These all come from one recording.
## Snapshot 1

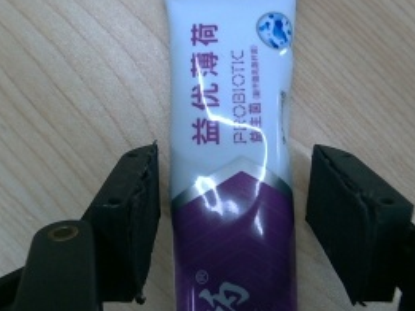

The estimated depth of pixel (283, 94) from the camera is 3.9 inches.
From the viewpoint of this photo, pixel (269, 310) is 3.6 inches away.
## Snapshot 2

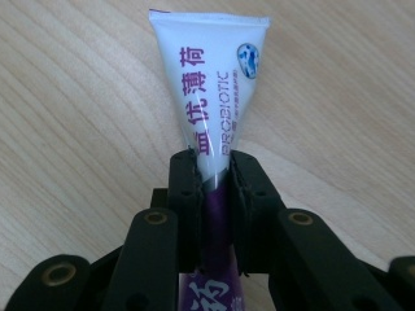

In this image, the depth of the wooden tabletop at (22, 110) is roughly 4.9 inches.
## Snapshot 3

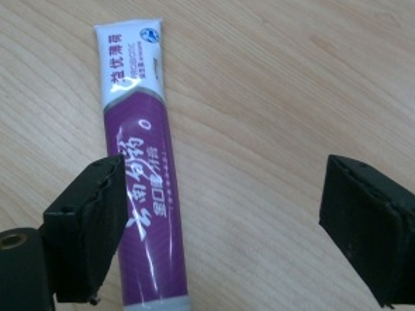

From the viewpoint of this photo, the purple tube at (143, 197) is 5.8 inches away.
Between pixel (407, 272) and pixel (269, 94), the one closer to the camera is pixel (407, 272).
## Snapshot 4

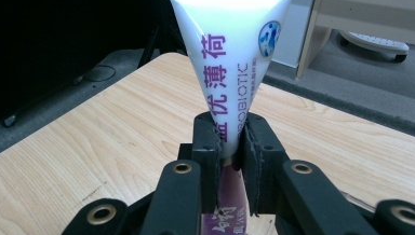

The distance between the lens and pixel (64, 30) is 48.8 inches.
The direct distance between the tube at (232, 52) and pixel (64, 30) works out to 57.8 inches.
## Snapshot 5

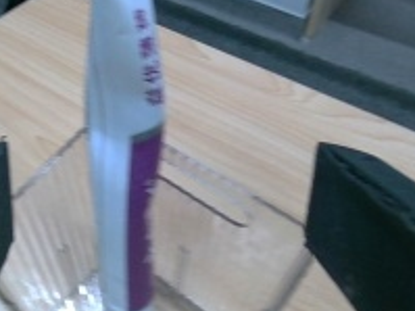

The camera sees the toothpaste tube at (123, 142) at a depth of 7.3 inches.
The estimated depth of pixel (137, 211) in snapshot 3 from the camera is 5.7 inches.
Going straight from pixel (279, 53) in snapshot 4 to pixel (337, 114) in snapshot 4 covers 44.5 inches.
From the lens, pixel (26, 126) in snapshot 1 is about 4.6 inches away.
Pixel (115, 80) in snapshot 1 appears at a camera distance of 4.6 inches.
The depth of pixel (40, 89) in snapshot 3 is 7.3 inches.
